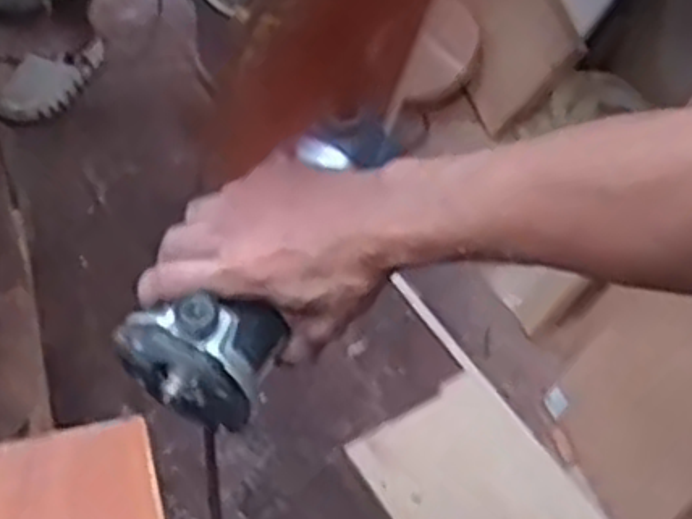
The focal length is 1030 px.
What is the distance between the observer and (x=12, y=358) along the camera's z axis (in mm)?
1282

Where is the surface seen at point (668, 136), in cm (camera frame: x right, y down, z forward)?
(13.6, -5.2, 43.9)

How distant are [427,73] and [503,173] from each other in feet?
4.850

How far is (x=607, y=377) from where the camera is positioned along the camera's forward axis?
1.546 m

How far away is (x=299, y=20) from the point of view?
6.007ft

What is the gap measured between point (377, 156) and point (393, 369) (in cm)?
105.0

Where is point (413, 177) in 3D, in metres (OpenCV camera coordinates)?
(0.034, -0.042, 0.528)

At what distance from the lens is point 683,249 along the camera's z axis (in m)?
0.446

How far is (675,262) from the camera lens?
452mm

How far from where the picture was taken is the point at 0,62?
1995 mm

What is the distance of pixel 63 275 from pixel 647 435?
1.041 metres

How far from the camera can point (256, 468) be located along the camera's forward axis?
149.6cm

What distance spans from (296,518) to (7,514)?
982 millimetres

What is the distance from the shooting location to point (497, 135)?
6.750 ft

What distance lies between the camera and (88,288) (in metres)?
1.882

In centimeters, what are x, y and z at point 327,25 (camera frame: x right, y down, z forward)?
(-3.4, -42.1, 183.8)

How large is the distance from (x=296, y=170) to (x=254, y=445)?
3.262 feet

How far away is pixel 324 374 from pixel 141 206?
537 mm
